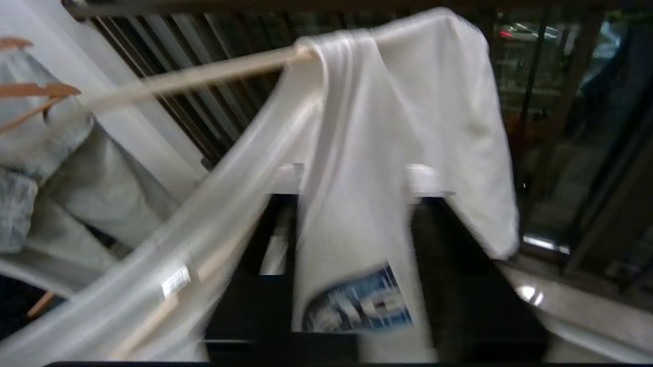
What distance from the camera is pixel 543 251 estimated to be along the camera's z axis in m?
0.872

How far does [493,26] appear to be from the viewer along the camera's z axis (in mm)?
517

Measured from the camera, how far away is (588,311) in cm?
81.0

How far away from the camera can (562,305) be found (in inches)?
33.00

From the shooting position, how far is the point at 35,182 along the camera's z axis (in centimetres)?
69.3
